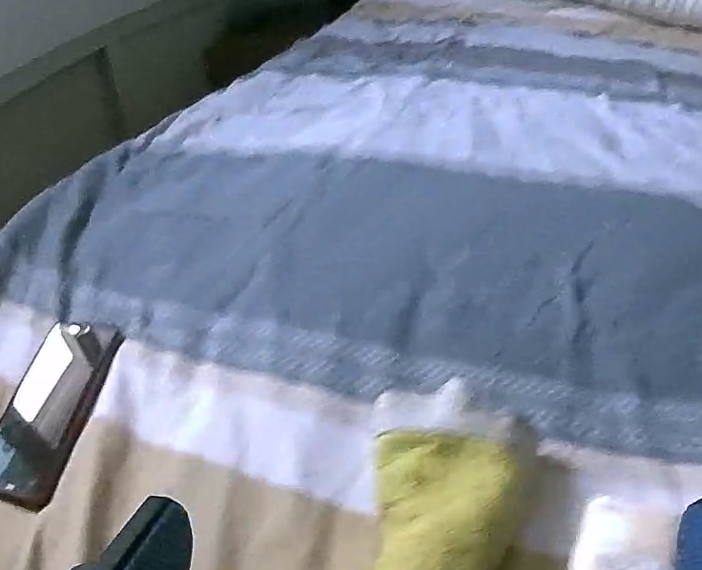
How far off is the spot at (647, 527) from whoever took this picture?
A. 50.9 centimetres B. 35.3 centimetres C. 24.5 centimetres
C.
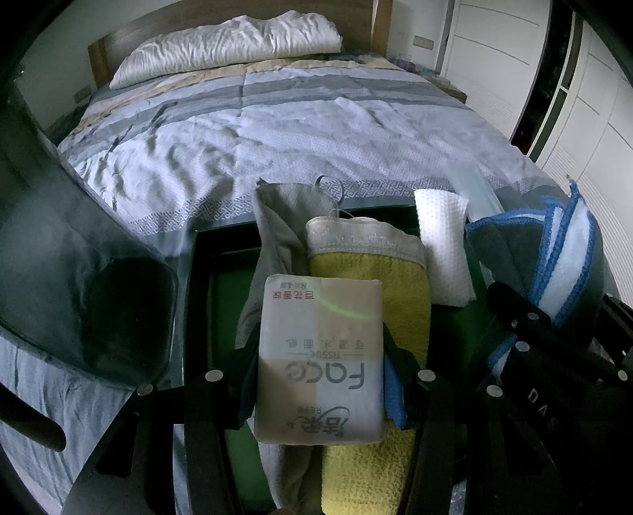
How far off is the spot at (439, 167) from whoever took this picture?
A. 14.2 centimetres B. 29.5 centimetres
B.
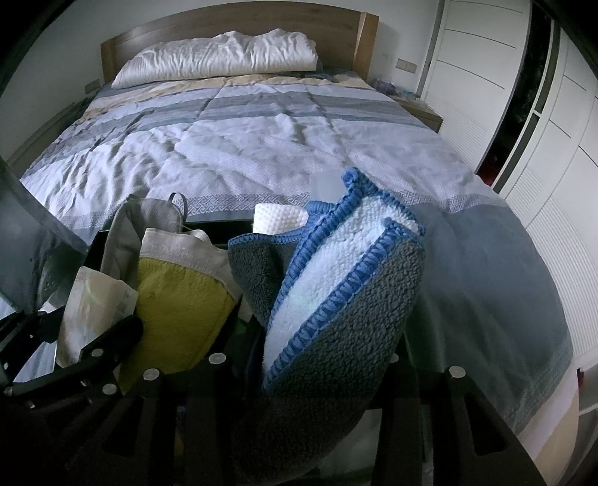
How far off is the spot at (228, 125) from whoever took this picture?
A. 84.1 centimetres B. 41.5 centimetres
B.
